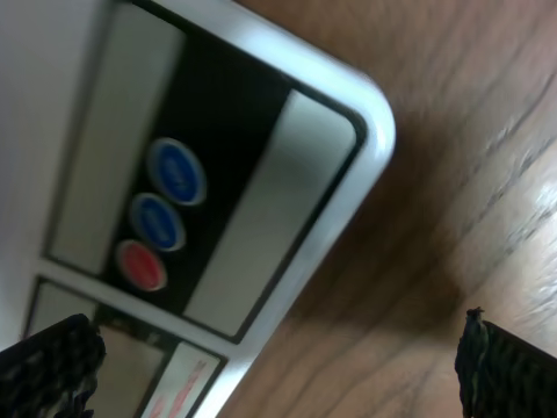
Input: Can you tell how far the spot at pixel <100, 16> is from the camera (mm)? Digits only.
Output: 71
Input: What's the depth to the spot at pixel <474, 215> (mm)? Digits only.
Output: 91
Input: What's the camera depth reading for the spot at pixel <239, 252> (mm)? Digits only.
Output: 90
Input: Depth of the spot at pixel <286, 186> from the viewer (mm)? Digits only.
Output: 81
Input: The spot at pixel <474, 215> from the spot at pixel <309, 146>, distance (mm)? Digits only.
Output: 46
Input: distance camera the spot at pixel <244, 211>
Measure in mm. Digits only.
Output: 85
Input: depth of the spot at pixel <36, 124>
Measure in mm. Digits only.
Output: 82
